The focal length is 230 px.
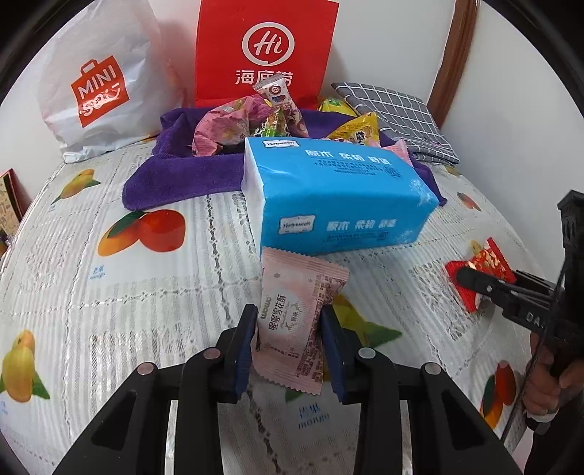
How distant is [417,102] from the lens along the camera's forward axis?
1.510 ft

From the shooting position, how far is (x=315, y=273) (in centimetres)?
12.4

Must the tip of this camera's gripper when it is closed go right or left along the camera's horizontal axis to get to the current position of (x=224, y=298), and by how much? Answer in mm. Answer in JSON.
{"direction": "left", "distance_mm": 40}

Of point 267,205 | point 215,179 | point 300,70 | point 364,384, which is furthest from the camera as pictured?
point 300,70

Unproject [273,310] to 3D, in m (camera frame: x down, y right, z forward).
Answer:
(0.028, -0.007, 0.107)

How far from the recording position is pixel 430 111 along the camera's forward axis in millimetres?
519

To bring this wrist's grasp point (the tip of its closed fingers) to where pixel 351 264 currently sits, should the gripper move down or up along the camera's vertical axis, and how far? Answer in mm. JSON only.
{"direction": "up", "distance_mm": 27}

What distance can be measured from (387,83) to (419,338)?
2.080 feet

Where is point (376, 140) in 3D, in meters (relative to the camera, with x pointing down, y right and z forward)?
(-0.176, 0.138, 0.298)

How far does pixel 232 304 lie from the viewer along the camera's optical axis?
0.133m

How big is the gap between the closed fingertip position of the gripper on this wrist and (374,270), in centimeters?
8.1

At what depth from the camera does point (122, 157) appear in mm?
233

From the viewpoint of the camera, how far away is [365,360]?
6.9 centimetres

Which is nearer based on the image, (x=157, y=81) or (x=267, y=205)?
(x=267, y=205)

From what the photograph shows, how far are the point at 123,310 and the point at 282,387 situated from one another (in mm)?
109

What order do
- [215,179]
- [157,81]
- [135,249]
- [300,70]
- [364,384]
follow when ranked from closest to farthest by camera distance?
[364,384] → [135,249] → [215,179] → [157,81] → [300,70]

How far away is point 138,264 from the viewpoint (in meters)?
0.137

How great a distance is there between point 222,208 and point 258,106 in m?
0.155

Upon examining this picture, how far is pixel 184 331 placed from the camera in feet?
0.379

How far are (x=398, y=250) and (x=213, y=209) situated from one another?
170 mm

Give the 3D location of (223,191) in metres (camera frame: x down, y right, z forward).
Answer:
(-0.059, -0.062, 0.202)

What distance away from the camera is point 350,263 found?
16.9cm

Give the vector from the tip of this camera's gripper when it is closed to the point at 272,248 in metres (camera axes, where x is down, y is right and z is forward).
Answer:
(-0.038, -0.009, 0.001)

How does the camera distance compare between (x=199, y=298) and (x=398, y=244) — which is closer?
(x=199, y=298)

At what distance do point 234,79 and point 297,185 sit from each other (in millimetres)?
300

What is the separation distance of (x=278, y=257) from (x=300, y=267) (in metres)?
0.013

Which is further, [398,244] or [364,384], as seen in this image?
[398,244]
